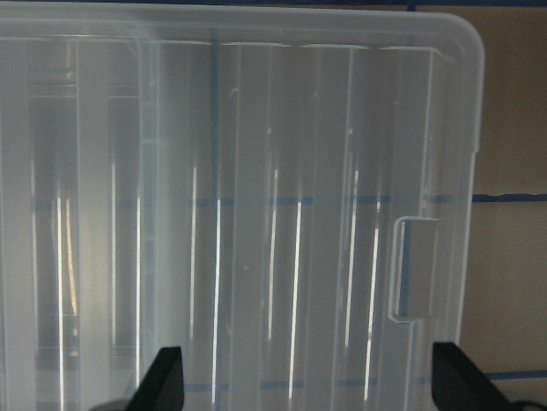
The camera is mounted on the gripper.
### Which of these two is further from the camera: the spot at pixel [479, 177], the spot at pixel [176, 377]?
the spot at pixel [479, 177]

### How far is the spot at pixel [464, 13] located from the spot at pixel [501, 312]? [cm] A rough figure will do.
39 cm

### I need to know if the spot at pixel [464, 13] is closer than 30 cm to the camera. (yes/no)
no

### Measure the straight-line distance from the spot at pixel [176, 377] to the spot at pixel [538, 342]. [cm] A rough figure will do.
57 cm

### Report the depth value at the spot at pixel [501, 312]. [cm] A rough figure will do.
53 cm

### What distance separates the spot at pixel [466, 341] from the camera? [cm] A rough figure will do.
54 cm

